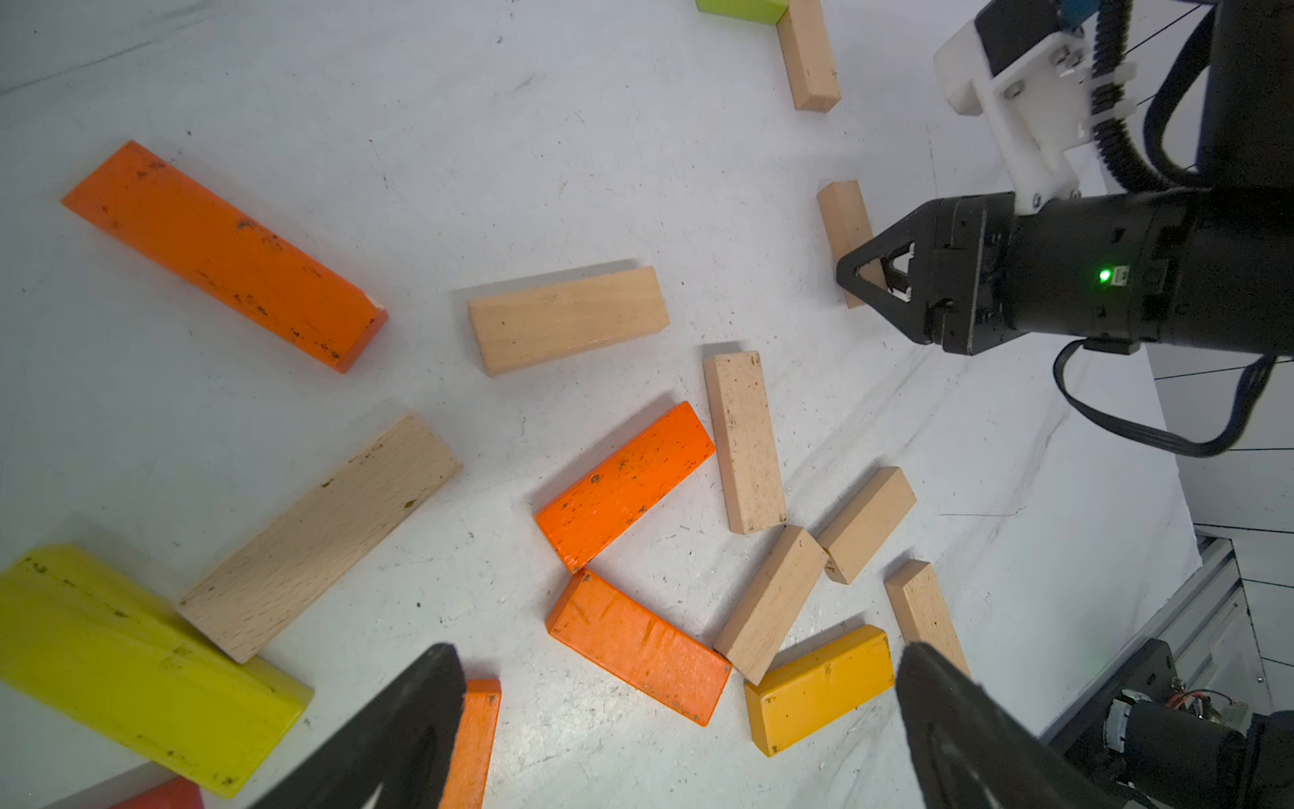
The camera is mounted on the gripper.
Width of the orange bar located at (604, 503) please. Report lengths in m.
Close to 0.03 m.
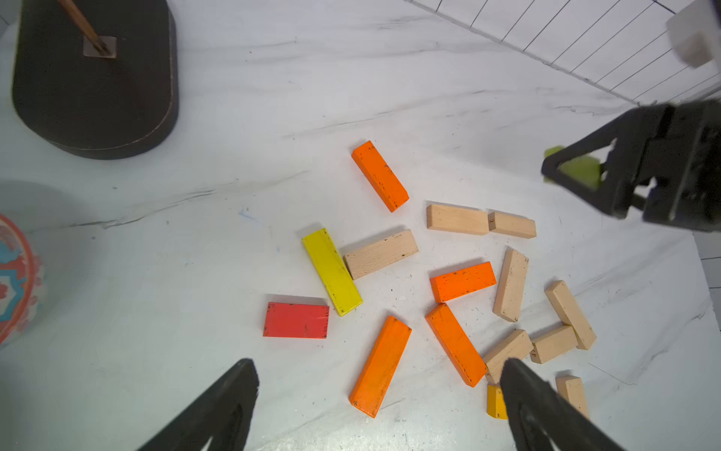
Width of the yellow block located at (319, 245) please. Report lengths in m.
Close to 0.03 m.
